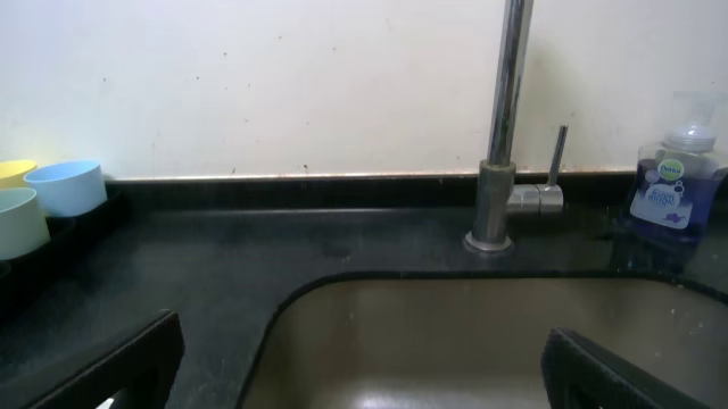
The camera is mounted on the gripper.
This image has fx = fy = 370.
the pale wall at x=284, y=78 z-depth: 0.45 m
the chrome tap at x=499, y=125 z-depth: 0.36 m
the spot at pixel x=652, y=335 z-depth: 0.37 m
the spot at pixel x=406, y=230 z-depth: 0.45 m
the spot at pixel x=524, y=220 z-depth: 0.46 m
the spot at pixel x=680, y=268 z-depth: 0.36 m
